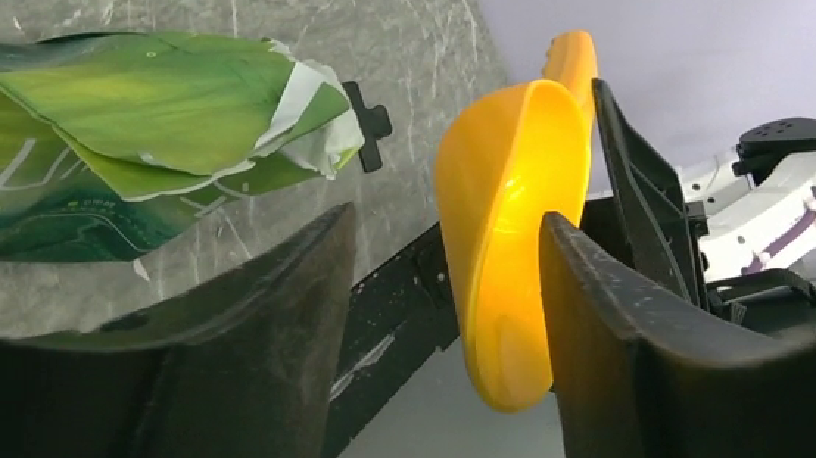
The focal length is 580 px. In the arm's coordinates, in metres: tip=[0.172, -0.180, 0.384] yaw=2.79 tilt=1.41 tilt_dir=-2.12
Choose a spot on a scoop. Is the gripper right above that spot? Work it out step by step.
Scoop: at (492, 155)
Spot straight below the gripper: (18, 325)
Gap right in the image: about 0.013 m
Gap up in the image: about 0.020 m
Image right, in the arm's axes = (cos(yaw), sin(yaw)) = (cos(2.79), sin(2.79)) = (-0.939, 0.344)
Image up, in the arm's axes = (-sin(yaw), cos(yaw)) = (-0.344, -0.939)
Move = gap right * image right + gap up * image up = 0.013 * (-0.939, 0.344) + 0.020 * (-0.344, -0.939) = (-0.019, -0.014) m
New position = tip + move = (0.172, -0.180) + (-0.019, -0.014) = (0.153, -0.194) m
Length of the move = sqrt((-0.019)^2 + (-0.014)^2) = 0.024 m
Lined up (within 0.02 m)? 0.024 >= 0.02, so no
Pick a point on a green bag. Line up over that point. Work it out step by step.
Green bag: at (133, 133)
Spot straight below the gripper: (18, 325)
Gap right in the image: about -0.051 m, ignoring height (the point only appears right of the landing spot because of the viewpoint)
Gap up in the image: about 0.031 m
Image right, in the arm's axes = (cos(yaw), sin(yaw)) = (cos(2.79), sin(2.79)) = (-0.939, 0.344)
Image up, in the arm's axes = (-sin(yaw), cos(yaw)) = (-0.344, -0.939)
Move = gap right * image right + gap up * image up = -0.051 * (-0.939, 0.344) + 0.031 * (-0.344, -0.939) = (0.037, -0.047) m
New position = tip + move = (0.172, -0.180) + (0.037, -0.047) = (0.209, -0.227) m
Length of the move = sqrt(0.037^2 + (-0.047)^2) = 0.060 m
Lined up before the move (within 0.02 m)? 0.060 >= 0.02, so no
